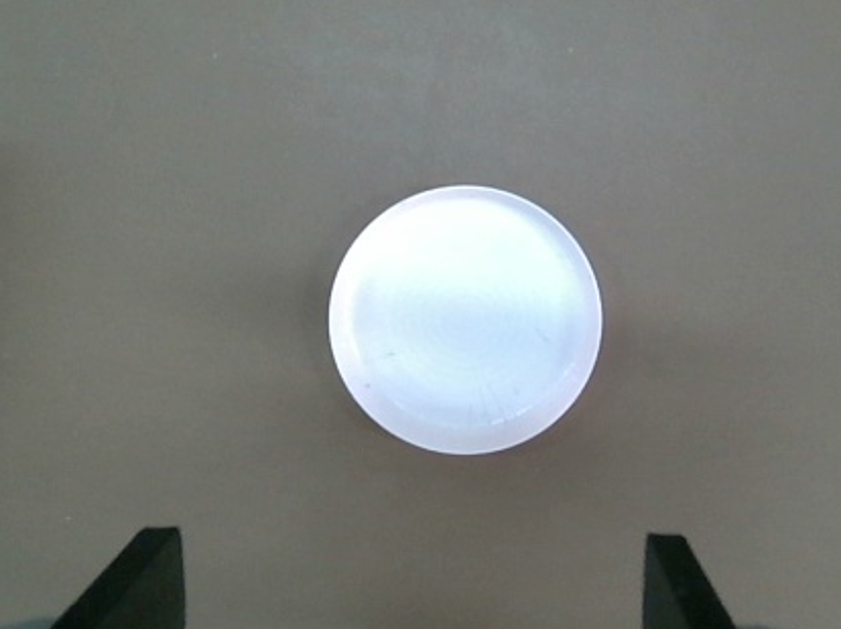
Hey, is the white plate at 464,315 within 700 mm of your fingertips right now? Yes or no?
yes

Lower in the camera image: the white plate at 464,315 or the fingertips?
the fingertips

